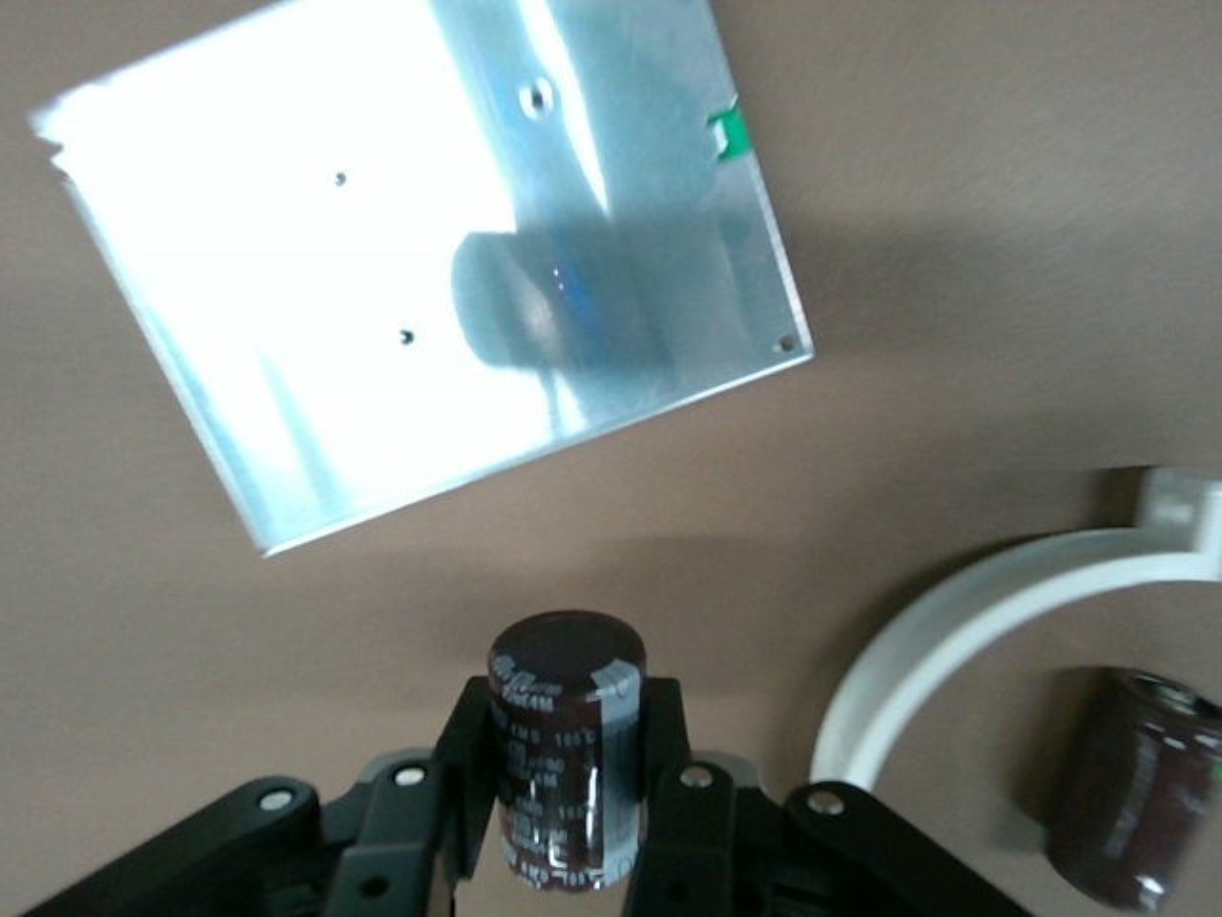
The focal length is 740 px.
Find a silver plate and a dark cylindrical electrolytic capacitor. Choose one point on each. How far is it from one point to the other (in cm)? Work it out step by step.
Silver plate: pixel (426, 243), depth ~ 14.9 cm
Dark cylindrical electrolytic capacitor: pixel (566, 669), depth ~ 13.5 cm
Offset in the image plane ~ 8.7 cm
Depth offset = 14.9 - 13.5 = 1.4 cm
Total distance = sqrt(offset in the image plane**2 + depth offset**2) = sqrt(8.7**2 + 1.4**2) = 8.8 cm
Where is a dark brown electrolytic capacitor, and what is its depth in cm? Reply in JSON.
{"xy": [1142, 768], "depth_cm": 20.2}
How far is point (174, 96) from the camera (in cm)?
14.1
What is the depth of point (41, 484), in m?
0.199
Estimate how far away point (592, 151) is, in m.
0.145
